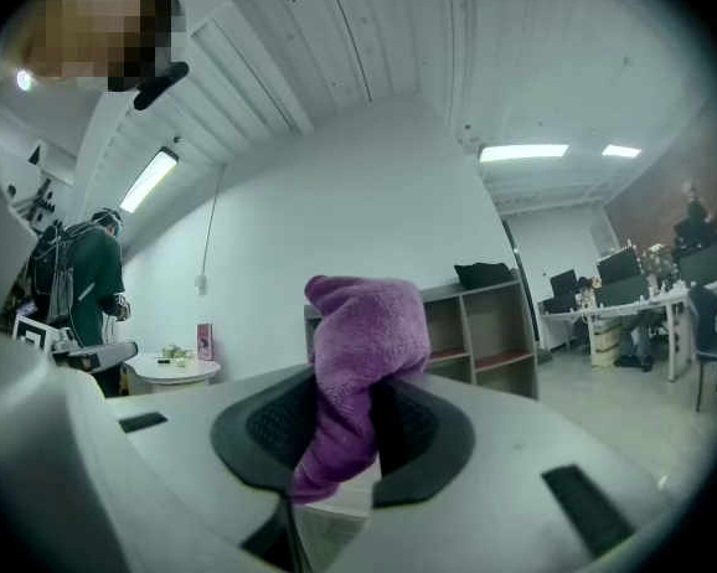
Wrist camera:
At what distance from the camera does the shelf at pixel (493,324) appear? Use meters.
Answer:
Depth: 0.692 m.
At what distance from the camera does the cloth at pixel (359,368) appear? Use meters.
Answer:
Depth: 0.083 m.
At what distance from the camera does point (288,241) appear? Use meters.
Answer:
Depth: 1.017 m.
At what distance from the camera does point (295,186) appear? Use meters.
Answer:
Depth: 1.083 m.
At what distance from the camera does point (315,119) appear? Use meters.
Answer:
Depth: 1.191 m.
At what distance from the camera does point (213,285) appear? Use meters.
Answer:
Depth: 1.120 m.
